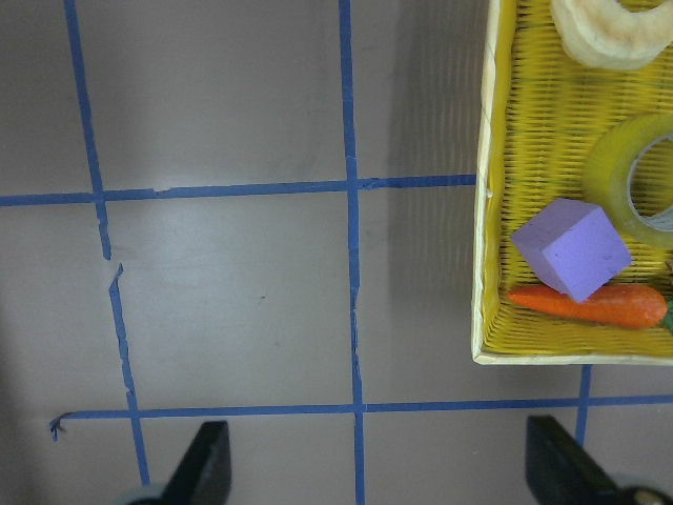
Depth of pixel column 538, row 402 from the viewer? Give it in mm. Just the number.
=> 509
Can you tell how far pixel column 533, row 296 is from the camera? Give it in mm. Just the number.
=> 441
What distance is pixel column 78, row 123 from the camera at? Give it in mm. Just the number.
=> 446
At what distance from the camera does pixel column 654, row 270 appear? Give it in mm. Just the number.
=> 458
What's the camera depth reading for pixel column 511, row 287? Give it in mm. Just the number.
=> 458
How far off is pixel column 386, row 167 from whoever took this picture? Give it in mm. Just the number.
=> 449
